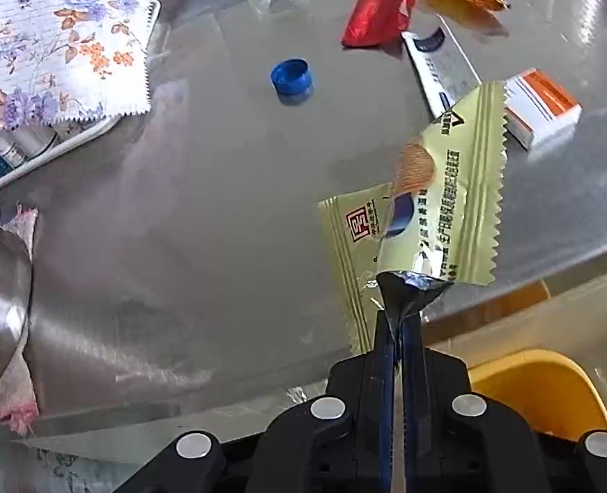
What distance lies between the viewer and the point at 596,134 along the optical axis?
0.770ft

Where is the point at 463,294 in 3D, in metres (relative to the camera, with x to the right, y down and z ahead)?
(0.084, 0.026, 0.215)

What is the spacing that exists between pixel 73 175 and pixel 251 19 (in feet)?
0.793

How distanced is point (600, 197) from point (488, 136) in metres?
0.180

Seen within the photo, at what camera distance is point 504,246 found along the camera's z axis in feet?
0.720

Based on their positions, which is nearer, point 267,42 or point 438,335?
point 438,335

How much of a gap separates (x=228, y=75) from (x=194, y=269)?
7.54 inches

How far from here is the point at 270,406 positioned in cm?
24.5

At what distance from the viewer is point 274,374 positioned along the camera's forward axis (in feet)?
0.742

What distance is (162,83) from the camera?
0.391 meters

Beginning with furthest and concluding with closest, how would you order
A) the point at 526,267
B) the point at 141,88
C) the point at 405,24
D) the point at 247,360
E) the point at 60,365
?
the point at 141,88
the point at 405,24
the point at 60,365
the point at 247,360
the point at 526,267

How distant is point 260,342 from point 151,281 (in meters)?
0.093

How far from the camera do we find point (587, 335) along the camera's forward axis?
540 mm

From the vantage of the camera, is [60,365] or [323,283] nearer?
[323,283]

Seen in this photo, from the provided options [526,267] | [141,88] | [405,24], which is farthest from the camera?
[141,88]

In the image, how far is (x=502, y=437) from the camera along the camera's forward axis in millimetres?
65

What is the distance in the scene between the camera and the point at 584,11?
300 mm

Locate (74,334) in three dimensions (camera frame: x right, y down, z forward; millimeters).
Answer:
(-169, 65, 275)

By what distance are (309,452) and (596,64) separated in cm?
35.6

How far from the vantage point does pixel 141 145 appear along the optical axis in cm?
35.0

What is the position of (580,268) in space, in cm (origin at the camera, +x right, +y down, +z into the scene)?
(15.5, 1.5, 20.5)

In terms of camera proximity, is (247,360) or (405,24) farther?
(405,24)
